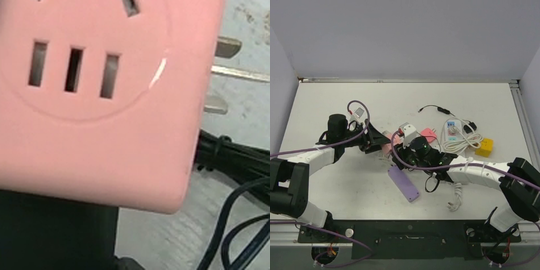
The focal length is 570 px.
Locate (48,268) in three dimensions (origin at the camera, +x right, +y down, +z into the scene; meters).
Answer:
(-0.019, 0.029, 0.120)

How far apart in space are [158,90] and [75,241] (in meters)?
0.04

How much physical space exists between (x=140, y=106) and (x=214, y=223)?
0.483 ft

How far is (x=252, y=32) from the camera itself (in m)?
0.26

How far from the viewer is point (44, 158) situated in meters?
0.10

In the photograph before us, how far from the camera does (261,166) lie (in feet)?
0.78

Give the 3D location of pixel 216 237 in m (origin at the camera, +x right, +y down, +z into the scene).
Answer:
(0.032, 0.041, 0.234)

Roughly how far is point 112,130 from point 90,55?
13 mm

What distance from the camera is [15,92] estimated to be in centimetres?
9.5

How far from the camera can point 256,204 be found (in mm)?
239

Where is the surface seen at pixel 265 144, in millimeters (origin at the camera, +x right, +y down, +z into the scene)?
(52, 4, 245)

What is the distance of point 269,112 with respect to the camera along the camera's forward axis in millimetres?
248

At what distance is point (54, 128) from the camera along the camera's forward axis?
3.80 inches

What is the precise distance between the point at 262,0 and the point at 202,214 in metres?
0.10

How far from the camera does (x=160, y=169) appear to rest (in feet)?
0.33

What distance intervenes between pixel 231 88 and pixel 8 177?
0.553 feet

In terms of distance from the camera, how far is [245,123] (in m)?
0.25
